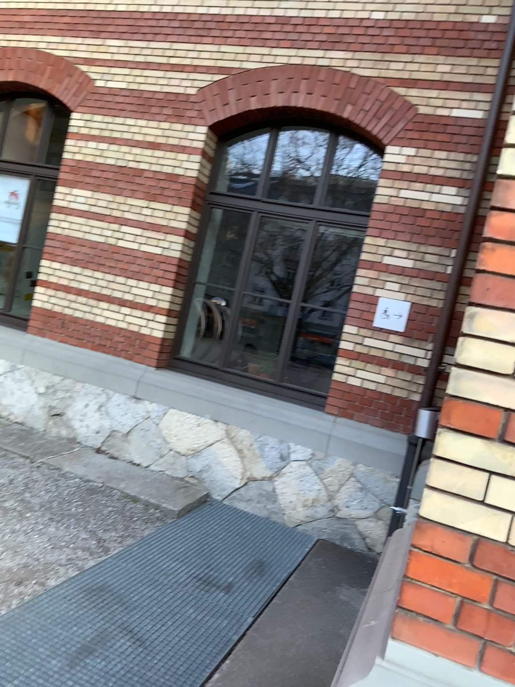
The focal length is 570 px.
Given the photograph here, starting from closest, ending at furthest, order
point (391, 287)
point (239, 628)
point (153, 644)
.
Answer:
point (153, 644) < point (239, 628) < point (391, 287)

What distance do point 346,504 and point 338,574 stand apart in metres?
0.89

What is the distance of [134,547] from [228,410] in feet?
5.01

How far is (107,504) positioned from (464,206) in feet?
11.9

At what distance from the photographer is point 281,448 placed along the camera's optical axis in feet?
16.0

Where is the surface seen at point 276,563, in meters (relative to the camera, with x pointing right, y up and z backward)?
(0.14, -1.58, -3.96)

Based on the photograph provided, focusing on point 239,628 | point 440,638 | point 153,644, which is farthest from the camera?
point 239,628

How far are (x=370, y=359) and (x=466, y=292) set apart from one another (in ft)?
3.07

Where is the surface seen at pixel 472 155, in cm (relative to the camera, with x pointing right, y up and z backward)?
(174, 145, -459)

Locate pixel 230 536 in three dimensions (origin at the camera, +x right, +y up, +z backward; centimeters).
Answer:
(-19, -150, -426)

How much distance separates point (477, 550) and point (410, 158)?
4.11 meters

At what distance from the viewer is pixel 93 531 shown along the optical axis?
3846mm

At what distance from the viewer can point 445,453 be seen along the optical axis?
1.23m

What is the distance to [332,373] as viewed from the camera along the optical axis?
4887 millimetres

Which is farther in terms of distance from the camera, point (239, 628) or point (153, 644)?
point (239, 628)

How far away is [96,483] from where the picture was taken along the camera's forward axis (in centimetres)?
462

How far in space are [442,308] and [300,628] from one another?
2.66 metres

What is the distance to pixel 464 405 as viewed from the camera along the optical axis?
1269 mm

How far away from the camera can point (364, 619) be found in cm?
151

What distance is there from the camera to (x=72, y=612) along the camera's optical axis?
2.87 m

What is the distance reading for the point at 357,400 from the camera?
481 centimetres

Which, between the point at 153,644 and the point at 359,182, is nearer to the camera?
the point at 153,644
